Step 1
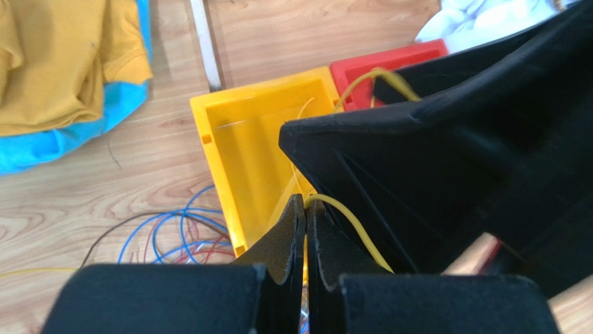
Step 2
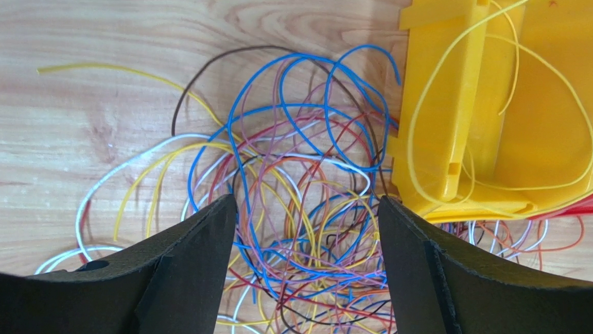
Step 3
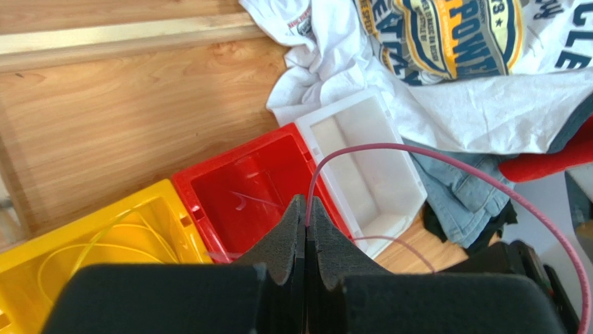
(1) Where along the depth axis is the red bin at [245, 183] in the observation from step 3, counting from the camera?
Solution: About 357 millimetres.
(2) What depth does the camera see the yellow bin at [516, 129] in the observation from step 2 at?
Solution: 259 millimetres, roughly.
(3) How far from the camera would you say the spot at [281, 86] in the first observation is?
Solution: About 277 millimetres from the camera.
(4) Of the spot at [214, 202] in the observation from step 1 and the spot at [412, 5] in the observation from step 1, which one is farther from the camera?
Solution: The spot at [412, 5] in the observation from step 1 lies farther out.
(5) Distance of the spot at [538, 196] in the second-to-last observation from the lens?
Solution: The camera is 242 millimetres from the spot at [538, 196] in the second-to-last observation.
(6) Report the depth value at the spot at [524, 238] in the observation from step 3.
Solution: I'd estimate 586 millimetres.
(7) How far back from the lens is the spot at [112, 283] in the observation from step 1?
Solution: Approximately 33 millimetres.
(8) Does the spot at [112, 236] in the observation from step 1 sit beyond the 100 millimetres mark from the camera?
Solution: Yes
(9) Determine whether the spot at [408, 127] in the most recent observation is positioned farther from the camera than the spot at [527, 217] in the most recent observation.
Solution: No
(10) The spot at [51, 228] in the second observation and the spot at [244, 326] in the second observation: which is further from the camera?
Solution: The spot at [244, 326] in the second observation sits farther back.
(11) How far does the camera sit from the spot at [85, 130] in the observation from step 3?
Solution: 294 millimetres, roughly.
